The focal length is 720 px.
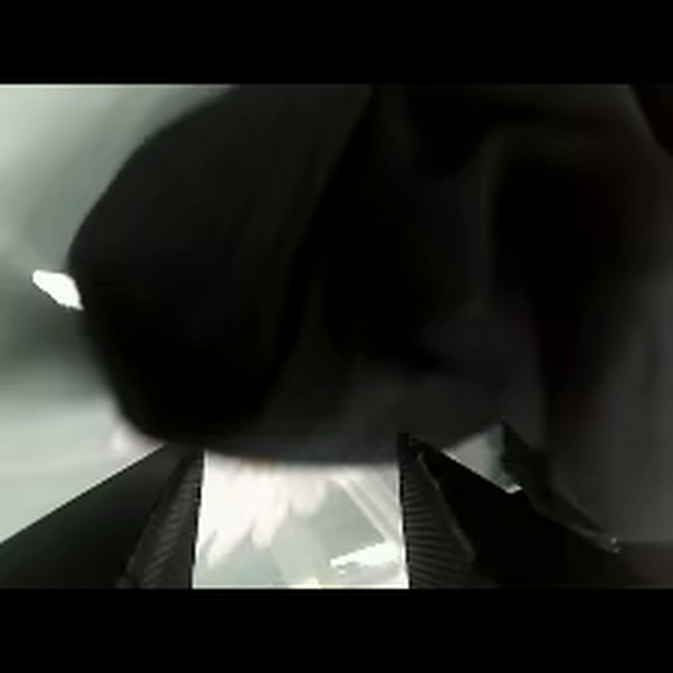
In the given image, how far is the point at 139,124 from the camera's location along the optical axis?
130 millimetres

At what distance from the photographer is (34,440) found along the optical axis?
16.1 cm

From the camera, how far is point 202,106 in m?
0.136

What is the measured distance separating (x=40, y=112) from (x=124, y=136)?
0.053ft

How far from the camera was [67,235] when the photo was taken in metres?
0.135

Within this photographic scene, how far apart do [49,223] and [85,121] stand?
20mm

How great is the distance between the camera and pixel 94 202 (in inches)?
5.29

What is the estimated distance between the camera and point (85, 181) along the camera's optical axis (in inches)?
5.13

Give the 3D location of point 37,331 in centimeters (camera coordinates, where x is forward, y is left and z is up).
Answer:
(14.4, 5.5, 0.3)

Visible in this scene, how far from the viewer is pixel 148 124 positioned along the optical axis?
0.429 ft

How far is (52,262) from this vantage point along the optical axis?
5.38 inches

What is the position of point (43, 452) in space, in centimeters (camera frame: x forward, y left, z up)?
(16.5, 6.2, -2.4)

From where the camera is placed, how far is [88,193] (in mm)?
132

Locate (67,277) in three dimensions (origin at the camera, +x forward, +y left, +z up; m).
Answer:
(0.140, 0.048, 0.014)

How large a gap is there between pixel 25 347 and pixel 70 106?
0.050 metres
